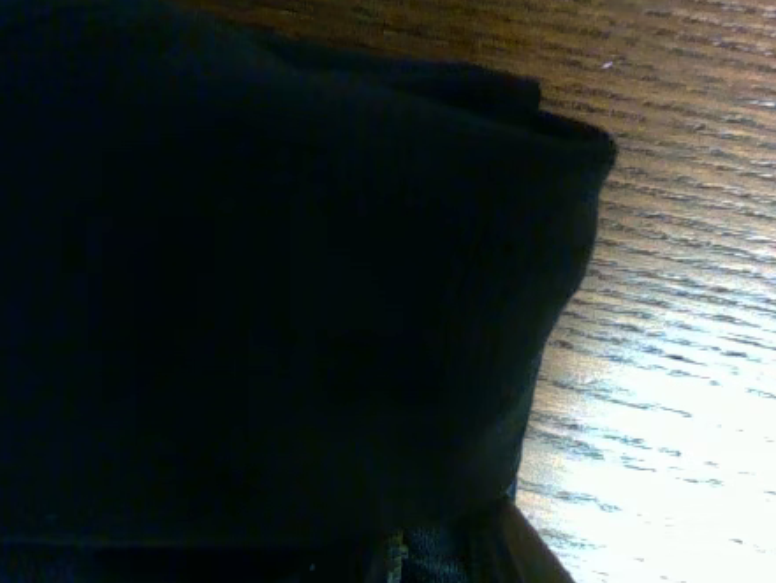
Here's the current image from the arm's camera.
Prompt: Which gripper-frame move puts the fingers right at the dark fabric at (x=234, y=231)?
Response: 2.8 cm left, 4.7 cm up and 0.6 cm forward.

